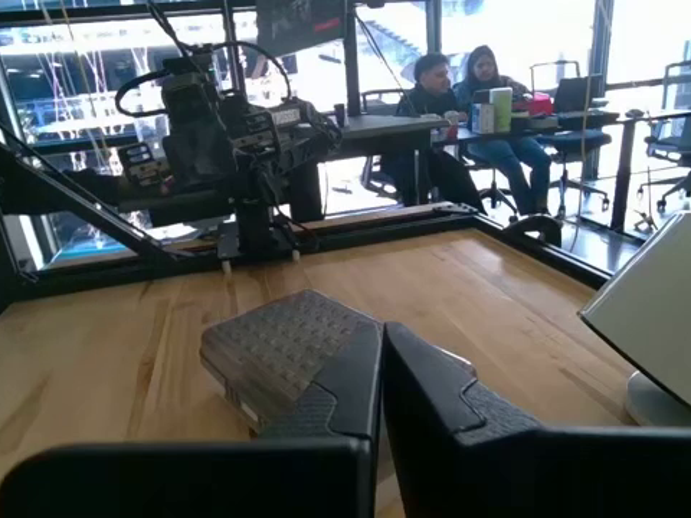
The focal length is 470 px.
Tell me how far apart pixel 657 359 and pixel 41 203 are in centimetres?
71.4

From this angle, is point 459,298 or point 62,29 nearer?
point 459,298

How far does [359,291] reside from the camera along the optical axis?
23.62 inches

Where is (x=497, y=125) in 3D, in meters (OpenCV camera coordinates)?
(0.793, -0.698, 2.464)

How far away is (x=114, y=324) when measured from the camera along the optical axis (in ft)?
1.844

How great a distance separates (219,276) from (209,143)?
22.1cm

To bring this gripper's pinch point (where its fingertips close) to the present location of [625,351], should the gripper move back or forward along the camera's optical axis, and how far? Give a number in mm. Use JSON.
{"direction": "forward", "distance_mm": 188}

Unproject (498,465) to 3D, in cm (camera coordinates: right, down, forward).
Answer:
(1.5, 2.0, 4.5)

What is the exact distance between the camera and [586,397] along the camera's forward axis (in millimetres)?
371

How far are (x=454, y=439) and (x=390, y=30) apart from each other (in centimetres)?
379.9

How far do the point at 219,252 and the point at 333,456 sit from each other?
701 mm

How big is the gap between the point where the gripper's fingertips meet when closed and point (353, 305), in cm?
45.3

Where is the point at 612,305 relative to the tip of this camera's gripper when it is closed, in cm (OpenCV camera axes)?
(16.9, 1.2, 20.3)

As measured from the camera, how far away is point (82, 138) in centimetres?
320.2

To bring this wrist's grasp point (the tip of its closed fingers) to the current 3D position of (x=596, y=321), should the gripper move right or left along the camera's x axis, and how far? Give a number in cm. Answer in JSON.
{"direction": "right", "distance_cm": 16.2}

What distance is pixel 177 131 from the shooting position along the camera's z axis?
529 mm

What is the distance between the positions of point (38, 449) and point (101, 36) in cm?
343.7

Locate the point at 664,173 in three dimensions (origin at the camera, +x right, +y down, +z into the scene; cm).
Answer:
(224.8, -60.5, 332.6)

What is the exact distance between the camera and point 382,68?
342.3cm

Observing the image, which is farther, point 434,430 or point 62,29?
point 62,29

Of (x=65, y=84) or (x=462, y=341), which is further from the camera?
(x=65, y=84)

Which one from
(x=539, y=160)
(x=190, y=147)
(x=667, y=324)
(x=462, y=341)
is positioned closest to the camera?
(x=667, y=324)

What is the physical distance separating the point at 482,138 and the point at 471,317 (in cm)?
212.6

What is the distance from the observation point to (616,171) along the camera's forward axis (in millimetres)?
3059

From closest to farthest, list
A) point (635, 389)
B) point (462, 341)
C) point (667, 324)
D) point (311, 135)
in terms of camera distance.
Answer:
point (667, 324) → point (635, 389) → point (462, 341) → point (311, 135)

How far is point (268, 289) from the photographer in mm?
628

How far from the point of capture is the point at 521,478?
4.0 cm
